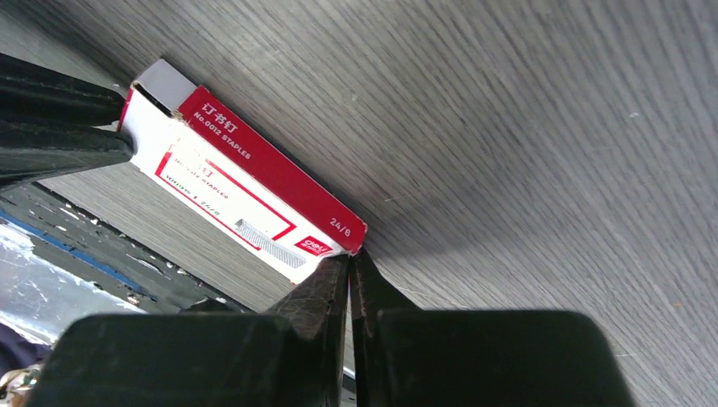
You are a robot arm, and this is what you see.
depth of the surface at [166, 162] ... 11.1 cm
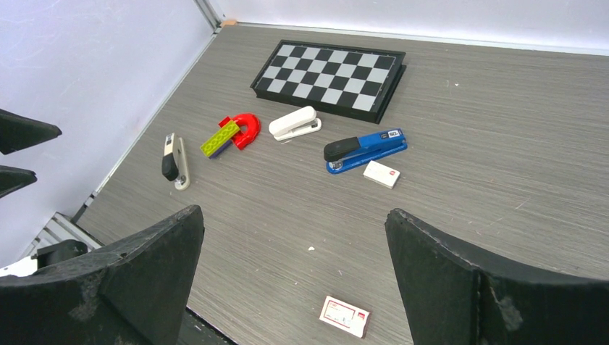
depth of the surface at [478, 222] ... 47.8 cm
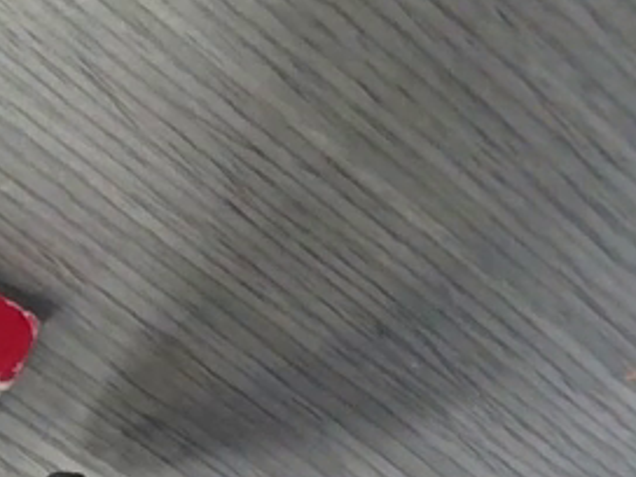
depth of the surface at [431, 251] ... 12.4 cm
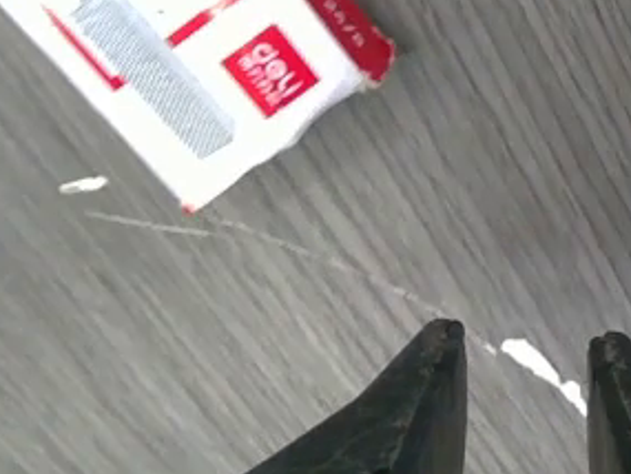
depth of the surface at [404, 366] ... 12.5 cm
